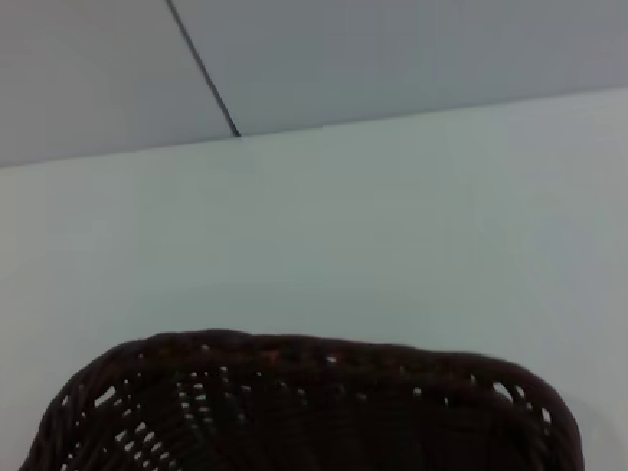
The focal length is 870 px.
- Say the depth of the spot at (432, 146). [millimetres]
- 501 mm
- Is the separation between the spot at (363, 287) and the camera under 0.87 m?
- yes
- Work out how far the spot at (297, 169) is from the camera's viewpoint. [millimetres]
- 523 mm
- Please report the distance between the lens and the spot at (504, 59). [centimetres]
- 48.0 cm
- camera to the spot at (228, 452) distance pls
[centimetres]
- 36.1 cm
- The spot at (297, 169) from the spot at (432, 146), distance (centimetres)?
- 8.2 cm
